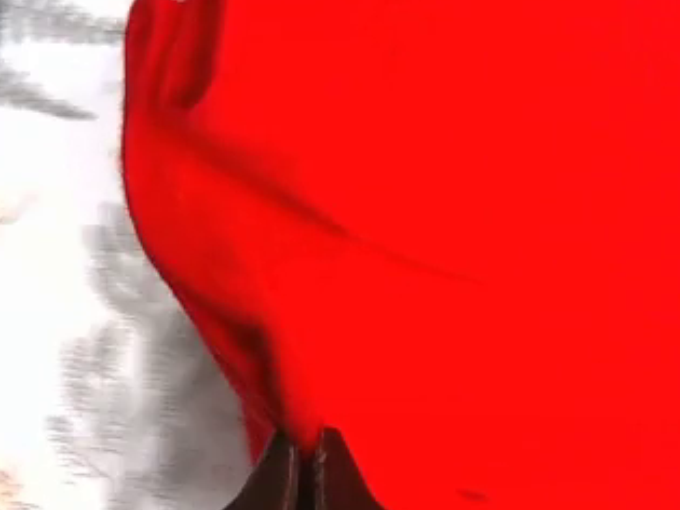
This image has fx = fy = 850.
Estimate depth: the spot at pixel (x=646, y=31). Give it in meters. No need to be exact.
0.22 m
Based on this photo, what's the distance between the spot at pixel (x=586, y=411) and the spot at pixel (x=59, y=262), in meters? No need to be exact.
0.13 m
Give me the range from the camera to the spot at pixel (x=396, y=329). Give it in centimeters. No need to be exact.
20 cm
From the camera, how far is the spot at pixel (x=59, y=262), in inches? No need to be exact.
7 in
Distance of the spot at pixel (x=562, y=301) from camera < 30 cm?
yep
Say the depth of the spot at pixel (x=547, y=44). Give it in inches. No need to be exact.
8 in
